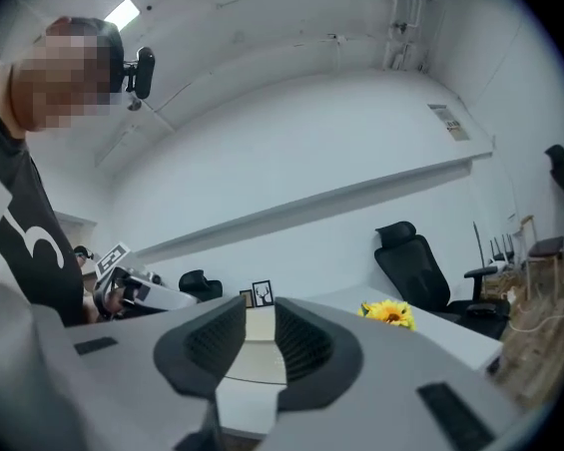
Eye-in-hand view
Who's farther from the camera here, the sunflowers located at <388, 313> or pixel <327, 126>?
pixel <327, 126>

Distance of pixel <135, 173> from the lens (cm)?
151.2 centimeters

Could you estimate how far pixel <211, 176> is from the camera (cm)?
124.9 centimeters

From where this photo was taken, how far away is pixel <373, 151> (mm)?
1074 millimeters

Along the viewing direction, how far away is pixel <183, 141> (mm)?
1428 millimeters

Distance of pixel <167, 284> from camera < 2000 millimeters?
yes

